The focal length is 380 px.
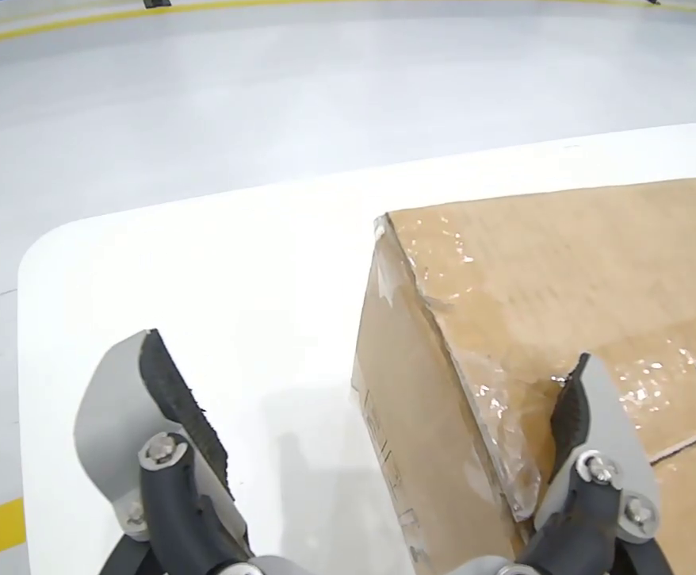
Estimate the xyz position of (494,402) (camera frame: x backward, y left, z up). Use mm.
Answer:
(-110, -45, -35)

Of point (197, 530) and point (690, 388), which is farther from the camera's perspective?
point (690, 388)

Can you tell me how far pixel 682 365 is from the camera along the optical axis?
0.409ft

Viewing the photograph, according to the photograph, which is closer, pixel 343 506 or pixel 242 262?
pixel 343 506

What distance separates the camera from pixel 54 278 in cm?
31.5

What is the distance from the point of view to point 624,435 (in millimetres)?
81

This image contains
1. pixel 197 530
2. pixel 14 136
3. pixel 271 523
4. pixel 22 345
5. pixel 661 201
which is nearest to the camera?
pixel 197 530

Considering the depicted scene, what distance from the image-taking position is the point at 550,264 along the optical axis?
0.149 meters

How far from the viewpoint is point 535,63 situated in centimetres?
226.4

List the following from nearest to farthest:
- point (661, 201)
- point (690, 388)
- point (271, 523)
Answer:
point (690, 388), point (661, 201), point (271, 523)

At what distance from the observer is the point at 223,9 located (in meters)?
2.263

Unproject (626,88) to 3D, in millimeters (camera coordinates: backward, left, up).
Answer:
(-2204, -1636, 1186)

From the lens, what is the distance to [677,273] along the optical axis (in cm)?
15.4

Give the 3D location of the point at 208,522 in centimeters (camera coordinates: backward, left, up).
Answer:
(-6.8, 2.7, -4.4)

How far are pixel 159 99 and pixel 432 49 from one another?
144.2 centimetres

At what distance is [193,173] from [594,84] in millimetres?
2236

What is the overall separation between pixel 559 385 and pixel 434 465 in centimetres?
5.6

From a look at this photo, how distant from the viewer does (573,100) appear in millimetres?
2031

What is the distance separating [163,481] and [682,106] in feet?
10.248

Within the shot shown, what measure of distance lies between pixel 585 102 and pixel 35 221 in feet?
8.205

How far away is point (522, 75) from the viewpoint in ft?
7.028

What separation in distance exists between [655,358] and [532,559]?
10.8 cm

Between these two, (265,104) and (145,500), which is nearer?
(145,500)
